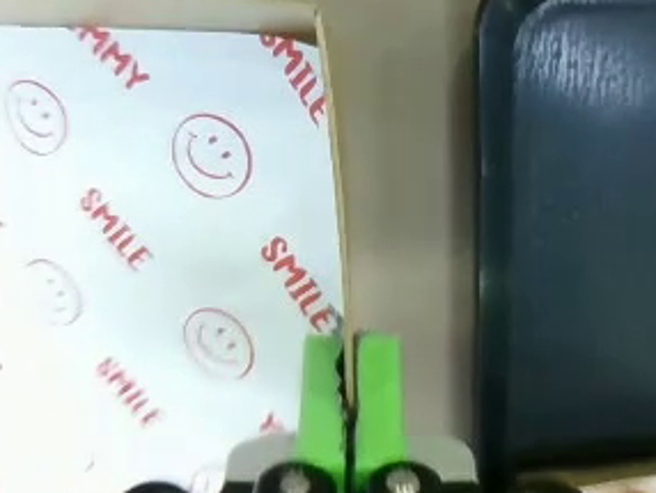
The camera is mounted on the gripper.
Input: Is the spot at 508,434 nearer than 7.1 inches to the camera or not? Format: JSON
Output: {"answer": false}
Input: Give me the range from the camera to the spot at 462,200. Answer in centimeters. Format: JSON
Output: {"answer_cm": 33.1}
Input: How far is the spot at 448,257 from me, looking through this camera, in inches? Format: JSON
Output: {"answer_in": 13.4}
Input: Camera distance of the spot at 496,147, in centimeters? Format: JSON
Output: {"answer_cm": 30.7}
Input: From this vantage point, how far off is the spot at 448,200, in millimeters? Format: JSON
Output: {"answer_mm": 331}
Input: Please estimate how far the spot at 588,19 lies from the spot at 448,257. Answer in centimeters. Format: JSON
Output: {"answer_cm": 11.2}
